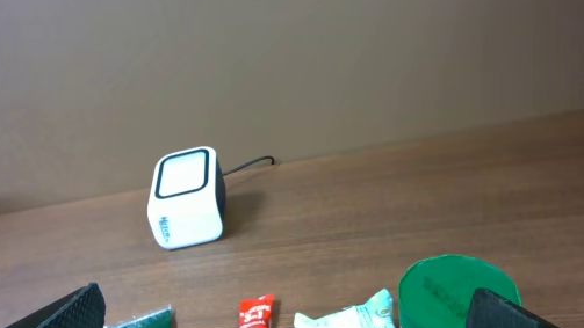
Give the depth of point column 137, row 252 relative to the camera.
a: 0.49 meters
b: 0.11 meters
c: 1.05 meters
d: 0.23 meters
a
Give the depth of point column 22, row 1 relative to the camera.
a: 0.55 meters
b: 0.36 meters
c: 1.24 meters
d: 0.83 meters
a
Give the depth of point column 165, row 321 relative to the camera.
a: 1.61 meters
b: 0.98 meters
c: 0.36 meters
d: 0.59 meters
c
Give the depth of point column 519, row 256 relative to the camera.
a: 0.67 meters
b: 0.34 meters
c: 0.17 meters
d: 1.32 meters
b
